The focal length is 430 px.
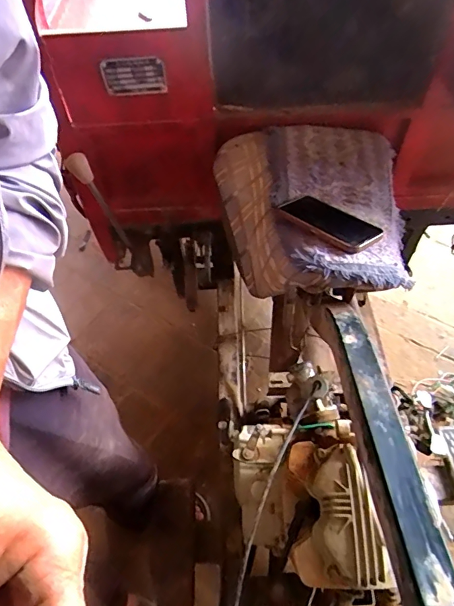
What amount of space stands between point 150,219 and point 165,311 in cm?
56.5

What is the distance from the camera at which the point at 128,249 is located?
1015 mm

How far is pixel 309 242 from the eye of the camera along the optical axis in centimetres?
64.8

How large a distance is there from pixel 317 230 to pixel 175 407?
770 mm

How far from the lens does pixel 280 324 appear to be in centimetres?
105.1

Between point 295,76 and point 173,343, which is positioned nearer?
point 295,76

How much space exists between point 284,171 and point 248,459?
502mm

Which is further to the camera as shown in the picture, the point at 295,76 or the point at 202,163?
the point at 202,163

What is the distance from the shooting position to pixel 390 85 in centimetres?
64.0

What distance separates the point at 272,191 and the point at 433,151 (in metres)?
0.373

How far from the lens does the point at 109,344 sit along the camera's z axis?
1386mm

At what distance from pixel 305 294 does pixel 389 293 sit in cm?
88.7

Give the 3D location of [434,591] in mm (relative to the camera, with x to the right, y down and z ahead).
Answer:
(173, 240, 359)

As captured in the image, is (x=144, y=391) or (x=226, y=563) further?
(x=144, y=391)

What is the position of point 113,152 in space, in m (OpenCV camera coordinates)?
(-0.224, -0.296, 0.845)

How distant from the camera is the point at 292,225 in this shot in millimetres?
673

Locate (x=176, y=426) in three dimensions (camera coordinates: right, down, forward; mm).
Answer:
(-143, 351, 1220)

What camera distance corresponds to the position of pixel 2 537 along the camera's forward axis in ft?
0.578

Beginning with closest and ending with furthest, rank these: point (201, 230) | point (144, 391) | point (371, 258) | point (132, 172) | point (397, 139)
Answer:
point (371, 258) < point (397, 139) < point (132, 172) < point (201, 230) < point (144, 391)

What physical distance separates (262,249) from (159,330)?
2.610ft

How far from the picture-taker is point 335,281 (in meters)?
0.596

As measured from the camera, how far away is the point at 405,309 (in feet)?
4.732

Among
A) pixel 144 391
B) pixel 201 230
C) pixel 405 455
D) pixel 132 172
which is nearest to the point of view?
pixel 405 455
